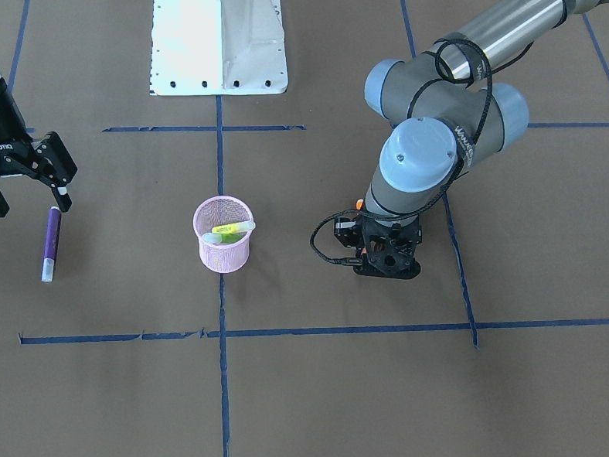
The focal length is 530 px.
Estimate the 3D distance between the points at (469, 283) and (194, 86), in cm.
61.7
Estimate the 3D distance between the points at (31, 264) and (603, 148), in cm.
106.2
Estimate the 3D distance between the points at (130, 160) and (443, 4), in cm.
75.9
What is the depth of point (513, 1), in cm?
73.3
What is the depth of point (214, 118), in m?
1.009
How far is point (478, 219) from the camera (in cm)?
93.8
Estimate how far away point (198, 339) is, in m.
0.829
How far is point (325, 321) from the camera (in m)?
0.851
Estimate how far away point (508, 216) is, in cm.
94.4
